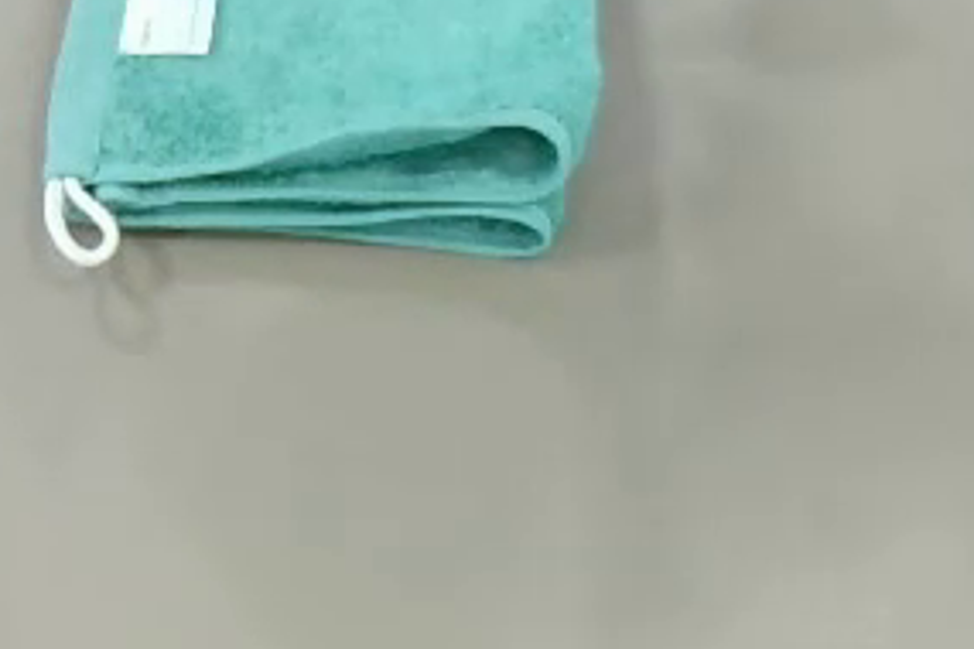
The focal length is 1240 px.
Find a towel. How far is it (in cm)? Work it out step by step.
Location: (333, 46)
Edges: (63, 49), (596, 49)
Span in the image = 596 − 63 = 533 px
Physical span ≈ 18.2 cm
Distance = focal length × physical span / span in the image = 1240 × 18.2 / 533 = 42.3 cm
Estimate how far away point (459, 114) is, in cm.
38.8
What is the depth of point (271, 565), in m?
0.353
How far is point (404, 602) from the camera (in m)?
0.350
